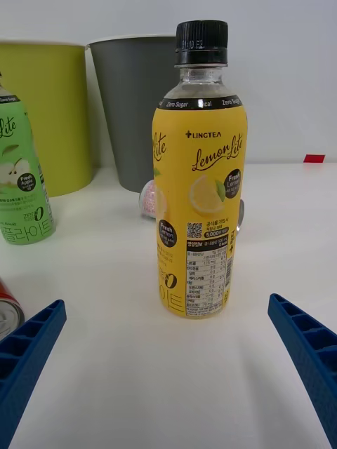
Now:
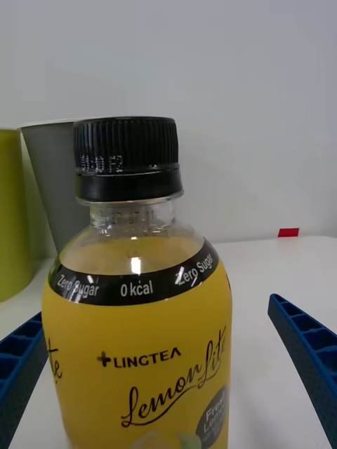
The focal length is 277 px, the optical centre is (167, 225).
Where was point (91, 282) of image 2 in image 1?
[184, 101]
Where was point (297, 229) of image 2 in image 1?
[322, 156]
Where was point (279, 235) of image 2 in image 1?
[305, 160]
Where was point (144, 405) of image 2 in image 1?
[203, 159]
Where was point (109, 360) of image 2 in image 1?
[190, 134]
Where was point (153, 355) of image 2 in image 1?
[209, 133]
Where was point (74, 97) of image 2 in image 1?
[128, 16]
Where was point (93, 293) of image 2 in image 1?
[185, 105]
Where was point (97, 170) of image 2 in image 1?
[190, 47]
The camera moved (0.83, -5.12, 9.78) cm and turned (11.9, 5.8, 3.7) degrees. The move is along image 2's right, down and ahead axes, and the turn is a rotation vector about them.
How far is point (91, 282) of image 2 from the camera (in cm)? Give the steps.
In image 1: (184, 101)
Lens distortion: small
With the camera's turn undone = (184, 101) rotated by (-11.9, -5.8, -3.7) degrees = (150, 165)
Parallax in y = 165 - 282 = -117 px
Pixels from centre = 165 - 225 = -60 px
Depth = (focal length * move down - pixels from centre * move ahead) / parallax = (277 * (-5.12) - (-60) * 9.78) / (-117) = (-1418.24 - (-586.8)) / (-117) = -831.44 / (-117) = 7.1 cm
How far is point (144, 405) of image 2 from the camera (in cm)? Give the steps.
In image 1: (203, 159)
Lens distortion: too large to triangulate
Depth by eye ~ 7.1 cm
